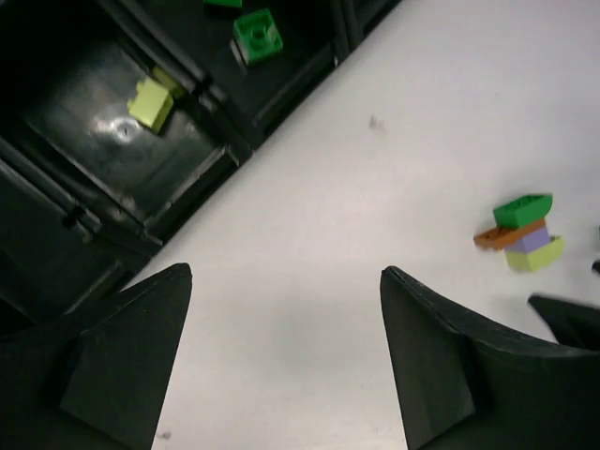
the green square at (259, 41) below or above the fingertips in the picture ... Above
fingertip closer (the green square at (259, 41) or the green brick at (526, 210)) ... The green square
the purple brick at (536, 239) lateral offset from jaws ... Right 0.248 meters
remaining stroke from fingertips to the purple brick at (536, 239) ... 0.146 meters
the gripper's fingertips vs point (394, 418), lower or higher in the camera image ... Higher
